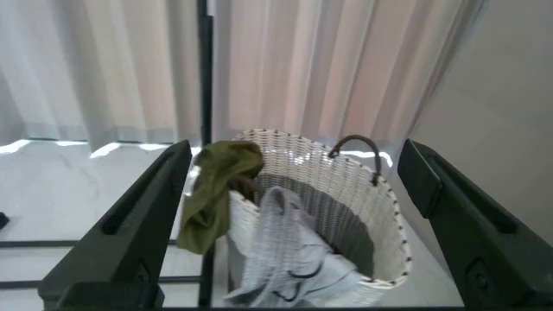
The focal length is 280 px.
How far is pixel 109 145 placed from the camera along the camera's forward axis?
140.4cm

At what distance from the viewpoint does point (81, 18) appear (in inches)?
43.99

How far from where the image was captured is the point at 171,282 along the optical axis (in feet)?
2.772

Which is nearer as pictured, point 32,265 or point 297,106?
point 32,265

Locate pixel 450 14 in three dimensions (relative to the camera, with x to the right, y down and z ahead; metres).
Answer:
(0.816, -0.653, 1.273)

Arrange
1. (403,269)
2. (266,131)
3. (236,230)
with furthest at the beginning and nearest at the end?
(266,131) > (236,230) > (403,269)

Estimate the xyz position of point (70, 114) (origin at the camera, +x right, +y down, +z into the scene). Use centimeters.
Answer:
(-97.8, -19.8, 133.3)

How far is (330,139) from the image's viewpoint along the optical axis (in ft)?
4.961

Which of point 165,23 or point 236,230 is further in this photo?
point 165,23

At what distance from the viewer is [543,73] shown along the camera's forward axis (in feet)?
2.591

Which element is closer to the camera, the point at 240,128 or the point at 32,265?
the point at 32,265

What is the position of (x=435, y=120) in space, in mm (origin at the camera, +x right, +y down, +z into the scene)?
(679, -148, 1169)

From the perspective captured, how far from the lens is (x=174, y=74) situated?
4.058 feet

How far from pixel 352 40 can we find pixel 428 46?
404mm

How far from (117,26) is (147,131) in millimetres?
498

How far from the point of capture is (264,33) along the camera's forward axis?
122.4cm

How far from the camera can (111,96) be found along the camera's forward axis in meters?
1.314

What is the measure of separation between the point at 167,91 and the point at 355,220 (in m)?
1.053

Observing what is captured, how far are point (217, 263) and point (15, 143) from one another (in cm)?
121.3

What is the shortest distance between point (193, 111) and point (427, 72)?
3.888 feet

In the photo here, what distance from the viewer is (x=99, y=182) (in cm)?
120.4

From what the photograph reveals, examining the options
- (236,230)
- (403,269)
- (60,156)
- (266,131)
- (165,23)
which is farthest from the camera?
(60,156)

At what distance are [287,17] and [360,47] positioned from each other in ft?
1.161
